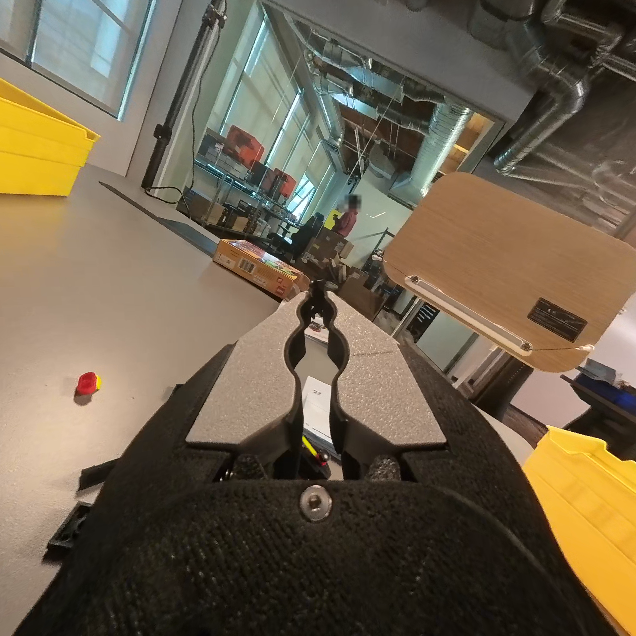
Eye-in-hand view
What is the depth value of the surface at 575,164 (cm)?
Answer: I'd estimate 270.5 cm.
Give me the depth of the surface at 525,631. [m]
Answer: The depth is 0.037 m.
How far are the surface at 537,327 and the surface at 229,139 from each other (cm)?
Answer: Around 434.7 cm, point to point.
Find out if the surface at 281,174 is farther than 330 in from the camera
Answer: No
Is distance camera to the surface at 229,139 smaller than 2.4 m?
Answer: No
